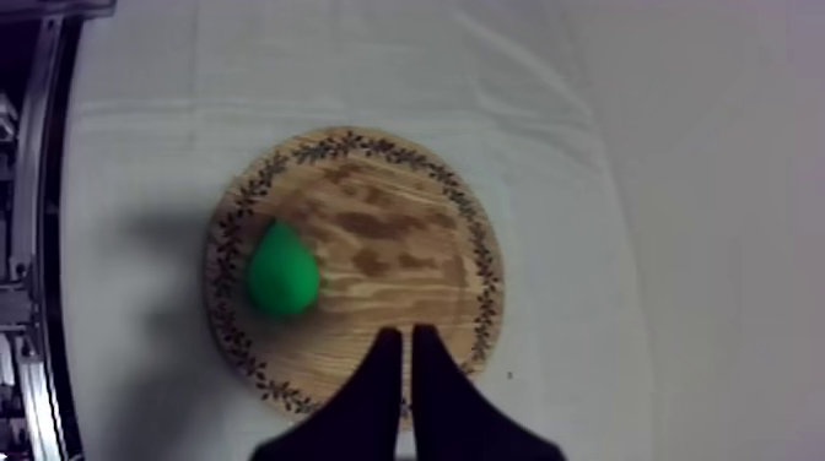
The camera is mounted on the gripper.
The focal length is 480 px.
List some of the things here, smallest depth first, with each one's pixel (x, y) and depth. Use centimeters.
green pear-shaped object: [282, 276]; 36.5 cm
white tablecloth: [172, 99]; 39.9 cm
round wooden board: [398, 239]; 47.6 cm

